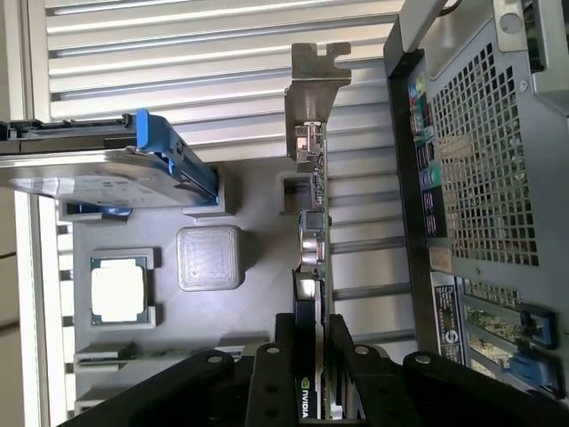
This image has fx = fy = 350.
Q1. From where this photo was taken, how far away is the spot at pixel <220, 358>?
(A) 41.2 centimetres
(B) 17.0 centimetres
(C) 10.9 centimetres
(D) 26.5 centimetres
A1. C

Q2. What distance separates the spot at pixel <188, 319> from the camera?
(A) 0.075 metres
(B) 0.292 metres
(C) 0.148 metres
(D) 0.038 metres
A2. B

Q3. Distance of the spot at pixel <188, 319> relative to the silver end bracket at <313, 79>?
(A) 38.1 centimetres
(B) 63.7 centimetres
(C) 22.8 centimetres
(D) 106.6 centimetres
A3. C

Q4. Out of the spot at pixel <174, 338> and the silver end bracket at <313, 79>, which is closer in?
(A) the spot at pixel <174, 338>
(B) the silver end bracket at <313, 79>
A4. B

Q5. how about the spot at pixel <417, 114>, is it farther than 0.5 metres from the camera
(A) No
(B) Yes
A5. A

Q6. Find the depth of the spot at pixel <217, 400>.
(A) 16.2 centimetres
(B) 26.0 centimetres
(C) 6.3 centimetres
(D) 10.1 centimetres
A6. D

